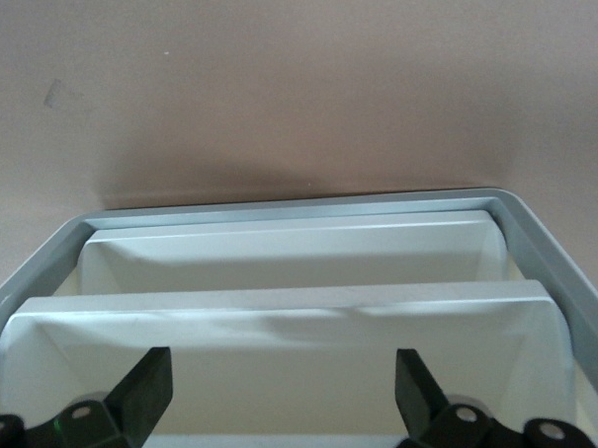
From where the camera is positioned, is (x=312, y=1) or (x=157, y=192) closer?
(x=312, y=1)

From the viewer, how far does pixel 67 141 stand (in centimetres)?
23.9

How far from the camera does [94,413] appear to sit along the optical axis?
0.342 feet

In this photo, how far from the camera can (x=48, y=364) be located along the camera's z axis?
0.656 ft

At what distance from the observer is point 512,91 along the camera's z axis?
0.20 metres

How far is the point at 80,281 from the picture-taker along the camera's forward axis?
0.772 feet

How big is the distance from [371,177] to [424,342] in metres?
0.10

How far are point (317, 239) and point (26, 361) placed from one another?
163 millimetres

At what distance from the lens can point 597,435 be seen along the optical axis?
0.456 ft

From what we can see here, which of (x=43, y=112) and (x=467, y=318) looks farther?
(x=43, y=112)

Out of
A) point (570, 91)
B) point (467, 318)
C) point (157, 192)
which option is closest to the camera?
point (467, 318)

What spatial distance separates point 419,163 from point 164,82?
0.501 feet

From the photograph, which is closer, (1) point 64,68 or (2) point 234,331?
(2) point 234,331

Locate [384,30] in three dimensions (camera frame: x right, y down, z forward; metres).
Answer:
(0.043, -0.096, 0.187)

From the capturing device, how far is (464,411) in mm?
102

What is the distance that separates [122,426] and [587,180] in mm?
266

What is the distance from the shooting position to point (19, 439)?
3.91 inches

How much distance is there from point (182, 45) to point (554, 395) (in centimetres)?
24.2

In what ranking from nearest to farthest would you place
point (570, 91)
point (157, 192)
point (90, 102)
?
point (570, 91) → point (90, 102) → point (157, 192)

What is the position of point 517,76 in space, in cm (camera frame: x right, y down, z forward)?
(11.3, -7.7, 19.4)

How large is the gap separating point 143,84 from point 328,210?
5.01 inches

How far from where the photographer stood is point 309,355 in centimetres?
19.2

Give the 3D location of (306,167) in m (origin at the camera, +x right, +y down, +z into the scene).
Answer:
(0.005, -0.035, 0.235)
